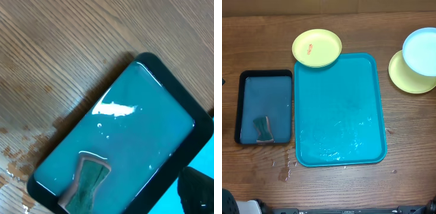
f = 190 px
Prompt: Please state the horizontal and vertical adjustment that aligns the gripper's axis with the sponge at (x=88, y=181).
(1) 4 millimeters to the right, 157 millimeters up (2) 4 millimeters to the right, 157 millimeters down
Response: (2) 4 millimeters to the right, 157 millimeters down

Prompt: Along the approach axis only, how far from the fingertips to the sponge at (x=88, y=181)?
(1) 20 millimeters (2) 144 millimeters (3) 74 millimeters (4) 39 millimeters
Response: (2) 144 millimeters

